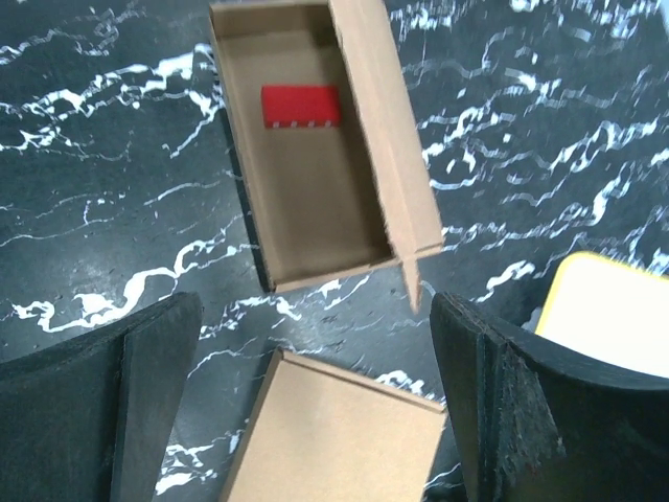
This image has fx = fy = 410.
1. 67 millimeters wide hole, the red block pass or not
yes
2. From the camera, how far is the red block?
309 millimeters
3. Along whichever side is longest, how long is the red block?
60 millimeters
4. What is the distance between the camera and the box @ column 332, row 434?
281 millimeters
